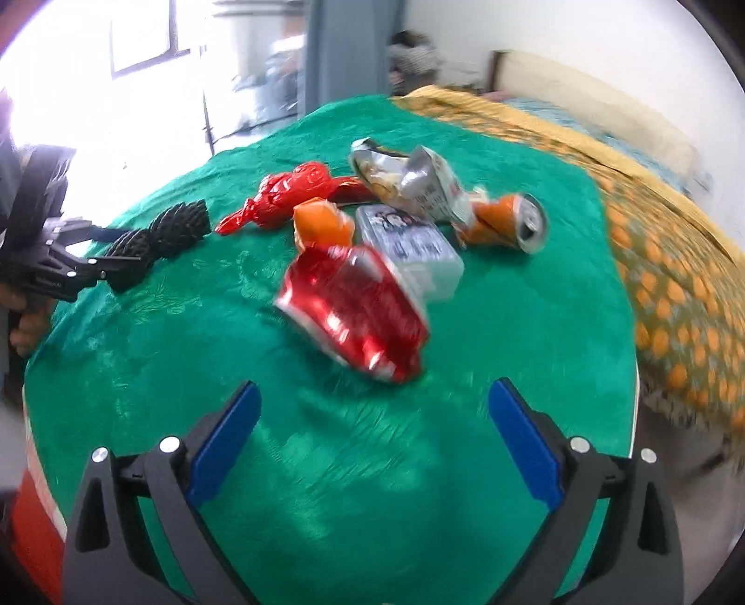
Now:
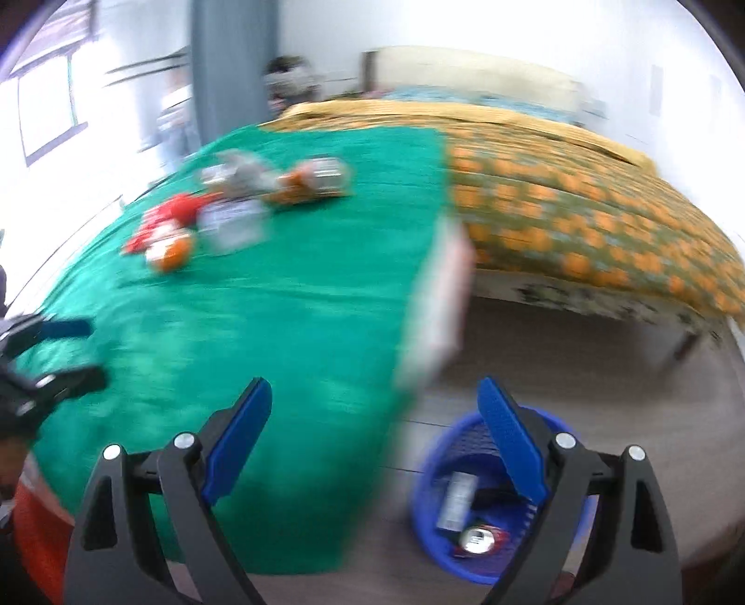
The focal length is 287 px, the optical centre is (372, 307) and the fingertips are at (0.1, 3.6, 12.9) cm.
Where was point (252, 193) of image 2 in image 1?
[431, 214]
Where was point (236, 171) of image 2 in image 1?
[431, 183]
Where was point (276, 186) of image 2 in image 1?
[470, 219]
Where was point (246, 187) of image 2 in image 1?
[433, 207]
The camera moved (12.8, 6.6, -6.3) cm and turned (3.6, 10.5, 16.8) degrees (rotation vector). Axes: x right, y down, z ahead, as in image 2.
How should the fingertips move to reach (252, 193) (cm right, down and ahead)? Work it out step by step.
In image 1: (431, 214)
Lens distortion: too large to triangulate
Depth by eye: about 28.4 cm
Right of the camera: about -13.5 cm
Down from the camera: about -12.8 cm
From the fingertips = (right, down, depth) - fingertips = (-13.5, -12.8, 28.4) - (0.1, 3.6, 12.9) = (-13.6, -16.4, 15.5) cm
Would the fingertips close on that exact spot? no
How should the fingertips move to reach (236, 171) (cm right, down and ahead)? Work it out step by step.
In image 1: (431, 183)
Lens distortion: too large to triangulate
Depth by eye: about 25.4 cm
Right of the camera: about -14.4 cm
Down from the camera: about -14.5 cm
From the fingertips = (right, down, depth) - fingertips = (-14.4, -14.5, 25.4) - (0.1, 3.6, 12.9) = (-14.5, -18.1, 12.5) cm
Would the fingertips close on that exact spot? no
